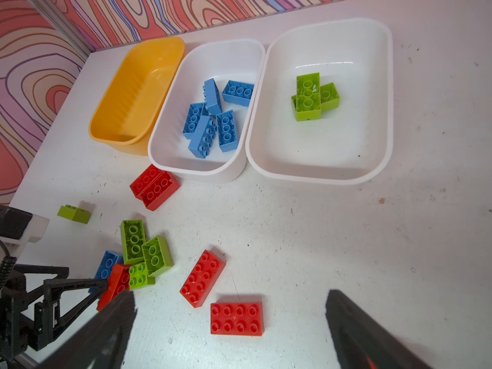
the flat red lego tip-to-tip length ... 2.6 in
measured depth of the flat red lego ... 10.0 in
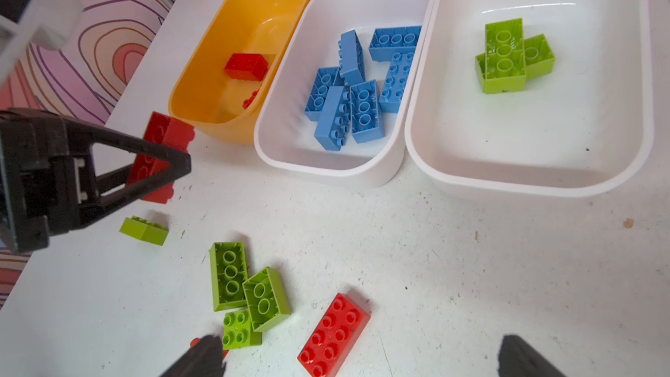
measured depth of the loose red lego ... 10.2 in
